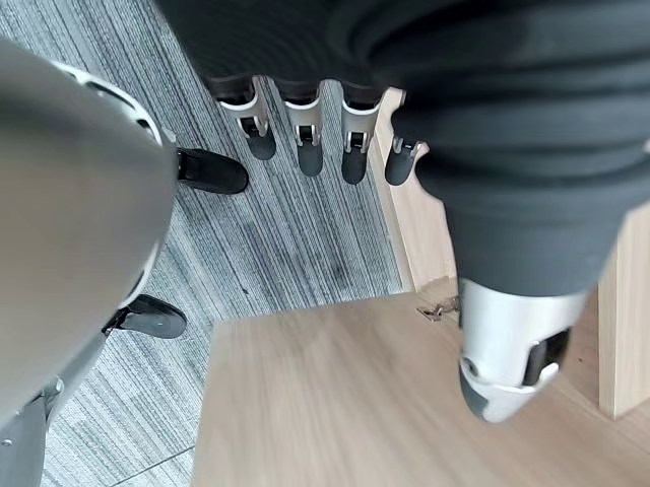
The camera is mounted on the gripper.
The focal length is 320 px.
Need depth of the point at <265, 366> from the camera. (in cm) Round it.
Depth: 44 cm.
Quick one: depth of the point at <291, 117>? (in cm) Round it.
15 cm.
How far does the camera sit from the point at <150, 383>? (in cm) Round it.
It's roughly 63 cm from the lens.
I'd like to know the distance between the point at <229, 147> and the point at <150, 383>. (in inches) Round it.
About 19 in, straight-line.
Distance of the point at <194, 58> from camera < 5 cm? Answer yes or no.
no
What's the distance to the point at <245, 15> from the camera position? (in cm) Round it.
I'd estimate 6 cm.
